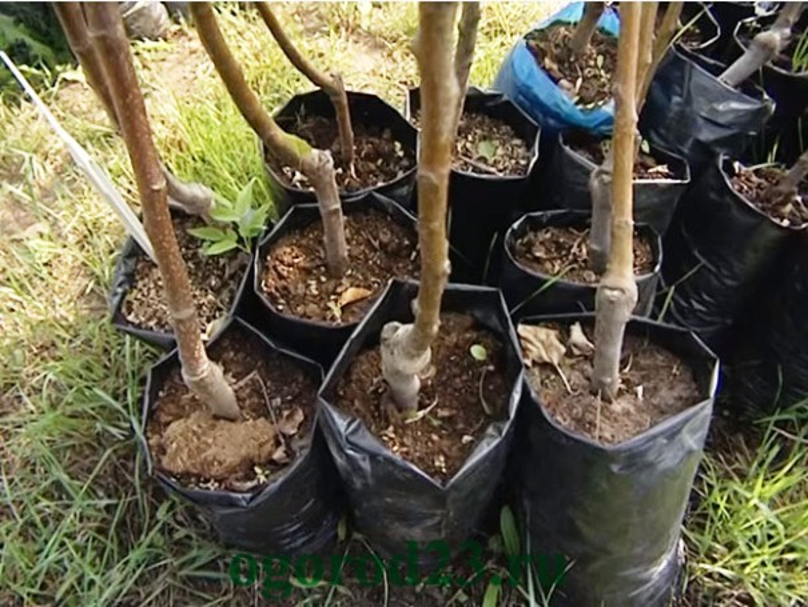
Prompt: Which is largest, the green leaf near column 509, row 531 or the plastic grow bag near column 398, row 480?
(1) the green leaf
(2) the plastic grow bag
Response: (2) the plastic grow bag

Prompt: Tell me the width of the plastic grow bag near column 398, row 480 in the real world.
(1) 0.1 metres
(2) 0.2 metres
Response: (2) 0.2 metres

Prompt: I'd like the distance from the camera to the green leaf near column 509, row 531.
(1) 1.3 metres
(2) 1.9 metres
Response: (1) 1.3 metres

